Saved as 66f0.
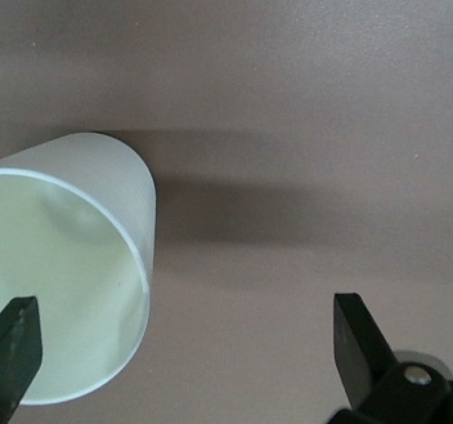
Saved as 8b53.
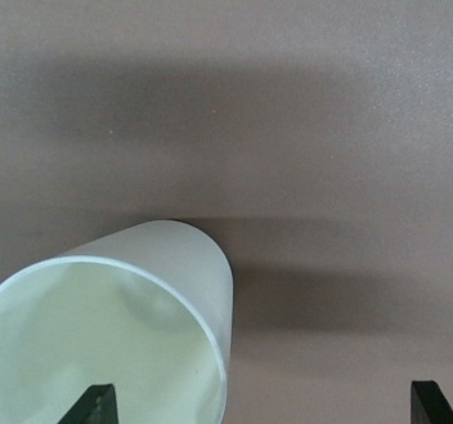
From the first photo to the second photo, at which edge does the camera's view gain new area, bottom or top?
top
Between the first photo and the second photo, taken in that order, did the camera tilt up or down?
up
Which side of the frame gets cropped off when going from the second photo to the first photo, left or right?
left
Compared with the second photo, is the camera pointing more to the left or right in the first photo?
right
